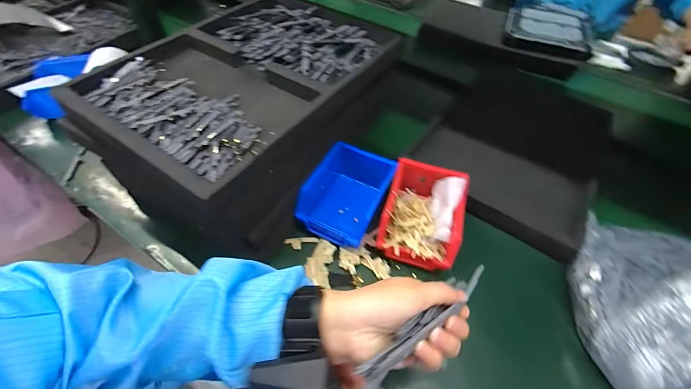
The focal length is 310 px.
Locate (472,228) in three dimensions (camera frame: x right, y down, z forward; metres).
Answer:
(0.196, 0.052, 0.484)

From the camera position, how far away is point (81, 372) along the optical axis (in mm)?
243

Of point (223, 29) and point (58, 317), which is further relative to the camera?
point (223, 29)

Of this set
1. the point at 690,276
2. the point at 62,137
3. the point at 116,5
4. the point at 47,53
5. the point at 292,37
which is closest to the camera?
the point at 690,276

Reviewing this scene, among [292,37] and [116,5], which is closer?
[292,37]

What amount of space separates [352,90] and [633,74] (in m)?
0.957

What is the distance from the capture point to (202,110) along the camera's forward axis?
39.3cm

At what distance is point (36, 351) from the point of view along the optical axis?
0.737 ft

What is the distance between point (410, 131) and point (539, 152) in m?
0.263

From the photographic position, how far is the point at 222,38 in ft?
1.659

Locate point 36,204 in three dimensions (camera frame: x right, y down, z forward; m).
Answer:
(-0.889, 0.028, 0.898)

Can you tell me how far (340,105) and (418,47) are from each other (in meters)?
0.603

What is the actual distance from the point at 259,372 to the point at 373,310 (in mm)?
101

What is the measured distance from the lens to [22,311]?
8.95 inches

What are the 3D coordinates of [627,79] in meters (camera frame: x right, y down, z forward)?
(0.807, -0.330, 0.895)

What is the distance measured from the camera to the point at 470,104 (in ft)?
2.214

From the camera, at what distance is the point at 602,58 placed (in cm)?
90.1

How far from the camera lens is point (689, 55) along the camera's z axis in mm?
934

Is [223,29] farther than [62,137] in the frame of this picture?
No

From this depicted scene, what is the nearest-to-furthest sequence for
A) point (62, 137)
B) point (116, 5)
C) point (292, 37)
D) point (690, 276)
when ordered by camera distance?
point (690, 276)
point (292, 37)
point (62, 137)
point (116, 5)

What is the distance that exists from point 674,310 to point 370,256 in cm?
35.3

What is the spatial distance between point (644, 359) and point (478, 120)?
45.4 centimetres

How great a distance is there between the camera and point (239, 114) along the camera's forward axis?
14.97 inches
